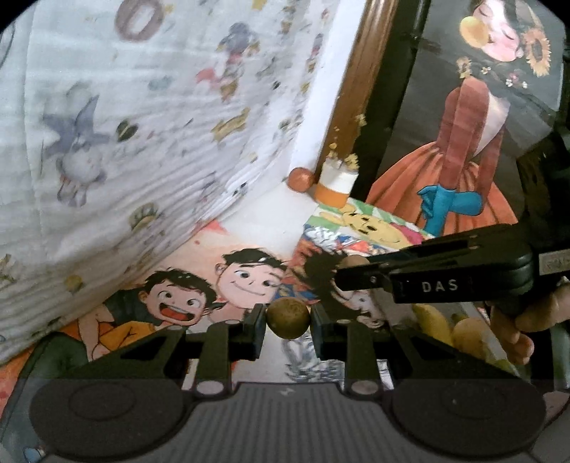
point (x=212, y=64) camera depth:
17.9 cm
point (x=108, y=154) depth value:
13.1 cm
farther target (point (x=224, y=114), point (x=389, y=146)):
point (x=389, y=146)
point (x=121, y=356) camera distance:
6.8 cm
